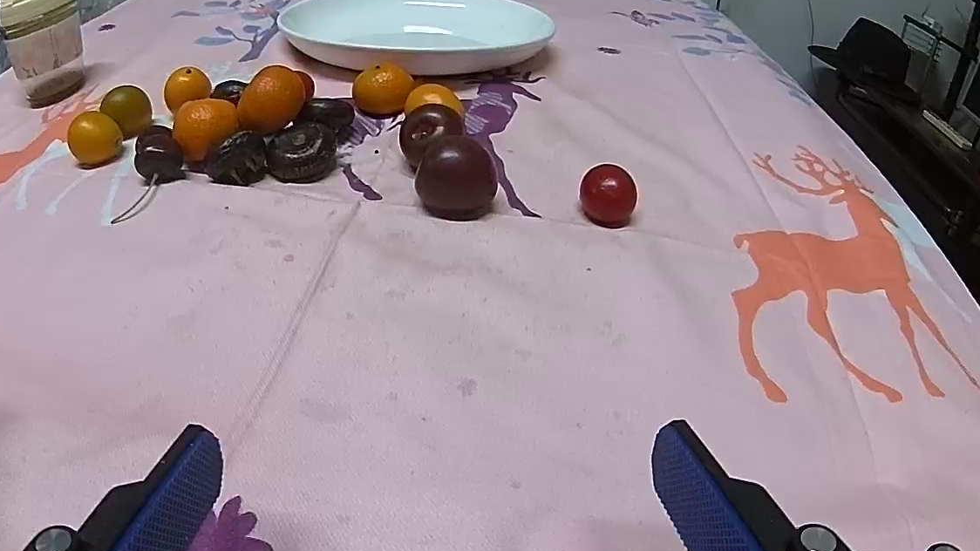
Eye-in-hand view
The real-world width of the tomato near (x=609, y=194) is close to 3 cm.
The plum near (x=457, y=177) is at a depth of 25 cm.
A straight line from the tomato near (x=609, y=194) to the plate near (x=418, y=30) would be 33 cm long.
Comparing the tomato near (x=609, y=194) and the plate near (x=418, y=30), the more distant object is the plate.
